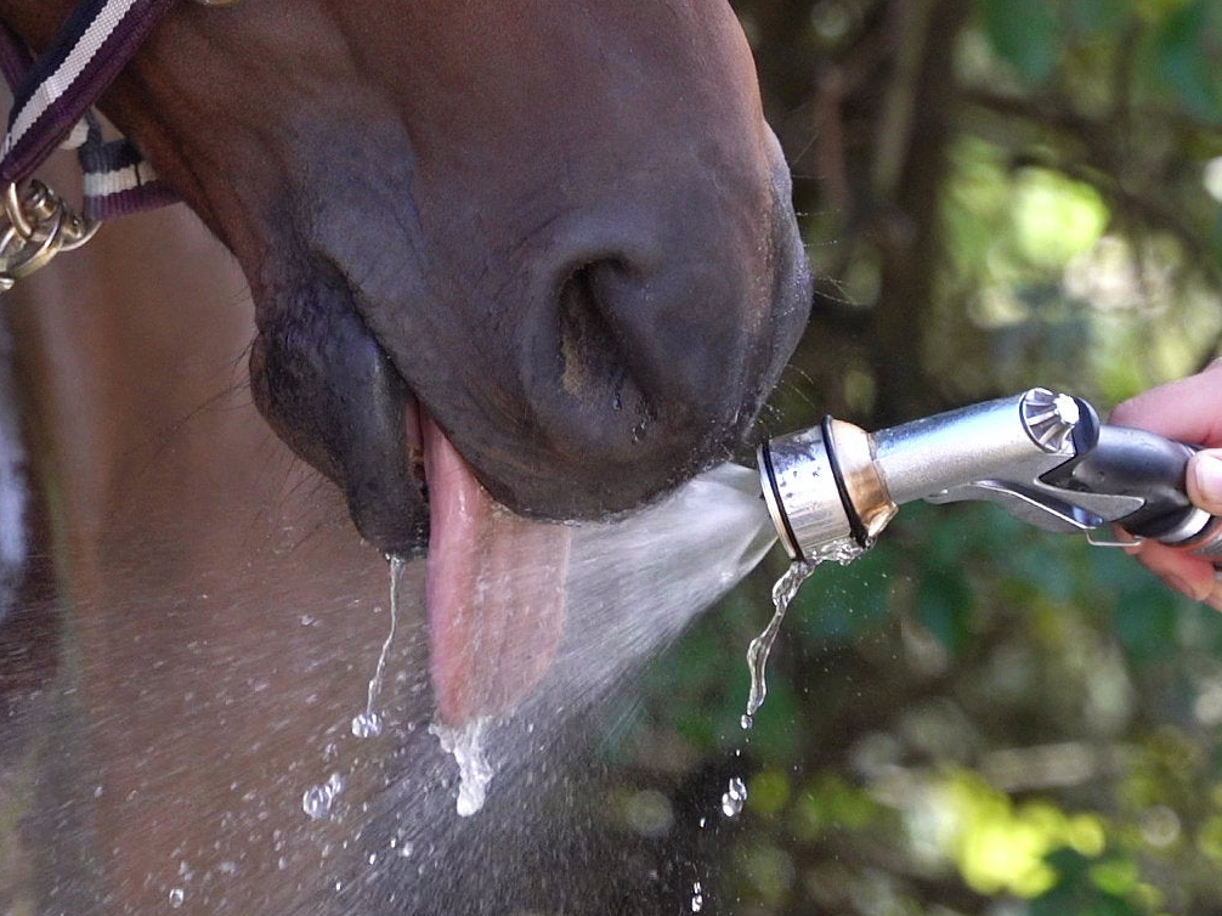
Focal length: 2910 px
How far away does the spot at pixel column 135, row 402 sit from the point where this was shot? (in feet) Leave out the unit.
4.6
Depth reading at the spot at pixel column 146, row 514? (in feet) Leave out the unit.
4.5
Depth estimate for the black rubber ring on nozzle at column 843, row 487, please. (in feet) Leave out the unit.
3.6
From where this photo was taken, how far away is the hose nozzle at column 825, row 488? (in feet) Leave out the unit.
3.6
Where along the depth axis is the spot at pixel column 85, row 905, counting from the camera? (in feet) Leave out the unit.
4.4
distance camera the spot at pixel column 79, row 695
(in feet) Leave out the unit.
4.4
